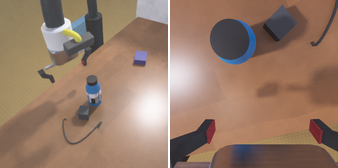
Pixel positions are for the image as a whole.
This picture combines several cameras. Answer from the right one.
Operator: How do the bottle at (233, 41) and the block at (279, 24) compare, which is closer to the camera?
Robot: bottle
Operator: Looking at this photo, what's the depth of the point at (310, 46)? Answer in cm. A rough figure will do.
Robot: 20
Operator: Estimate how far from the lens the point at (248, 122) is. Answer in cm. A rough figure will do.
Robot: 23
Operator: Find the depth of the point at (187, 96). Answer in cm. A rough figure will do.
Robot: 21
Operator: Tell me the distance from the viewpoint to the point at (248, 15). Answer in cm. A rough figure will do.
Robot: 19
